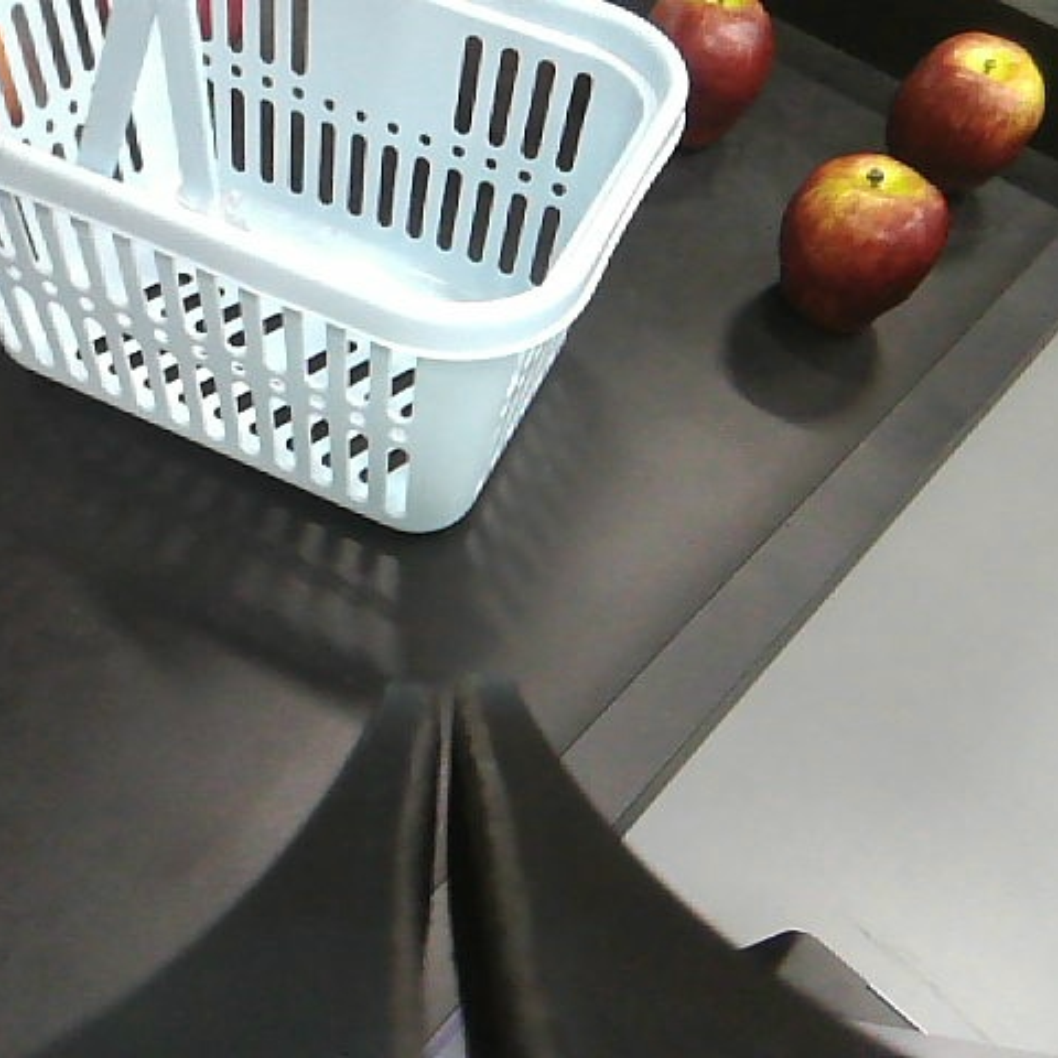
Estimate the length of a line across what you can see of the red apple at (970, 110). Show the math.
Actual size ≈ 7.0 cm
Edges: (915, 68), (1021, 148)
Size in pixels = sqrt((1021 - 915)^2 + (148 - 68)^2) = 133 px
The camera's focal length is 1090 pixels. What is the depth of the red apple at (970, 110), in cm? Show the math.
Depth = focal length * actual size / size in pixels = 1090 * 7.0 / 133 = 57.4 cm
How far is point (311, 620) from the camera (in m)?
0.429
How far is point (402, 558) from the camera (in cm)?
45.1
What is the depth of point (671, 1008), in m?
0.062
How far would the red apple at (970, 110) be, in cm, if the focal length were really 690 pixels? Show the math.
Depth = focal length * actual size / size in pixels = 690 * 7.0 / 133 = 36.3 cm
